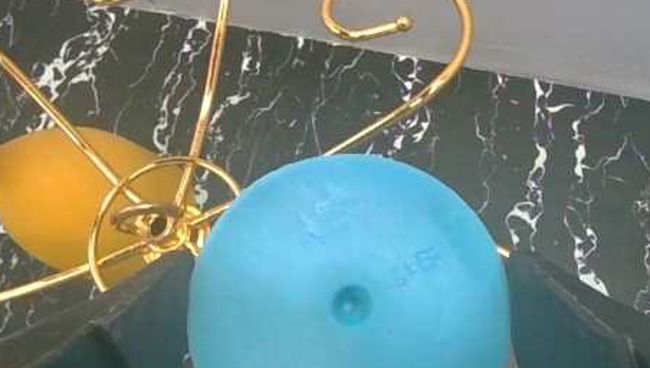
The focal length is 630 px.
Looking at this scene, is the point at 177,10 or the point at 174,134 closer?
the point at 174,134

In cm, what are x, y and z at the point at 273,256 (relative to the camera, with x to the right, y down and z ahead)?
(-1.2, 1.7, 14.5)

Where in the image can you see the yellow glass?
(59, 191)

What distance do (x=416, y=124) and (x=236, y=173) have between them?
0.553ft

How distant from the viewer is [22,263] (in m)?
0.57

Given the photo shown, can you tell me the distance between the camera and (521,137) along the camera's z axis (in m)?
0.54

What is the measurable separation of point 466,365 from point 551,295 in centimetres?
3.2

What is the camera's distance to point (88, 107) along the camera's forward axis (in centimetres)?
62.0

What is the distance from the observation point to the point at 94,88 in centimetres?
62.7

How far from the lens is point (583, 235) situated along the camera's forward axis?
0.50 meters

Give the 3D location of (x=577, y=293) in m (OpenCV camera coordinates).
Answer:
(0.045, 0.019, 0.107)

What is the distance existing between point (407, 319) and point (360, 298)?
1.2 cm

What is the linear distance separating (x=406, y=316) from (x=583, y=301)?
0.04m

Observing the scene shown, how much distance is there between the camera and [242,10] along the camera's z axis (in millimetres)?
601

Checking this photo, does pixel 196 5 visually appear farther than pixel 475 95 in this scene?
Yes

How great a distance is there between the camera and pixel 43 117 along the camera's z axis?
62.4 centimetres

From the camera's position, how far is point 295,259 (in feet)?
0.47

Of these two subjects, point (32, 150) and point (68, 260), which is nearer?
point (32, 150)
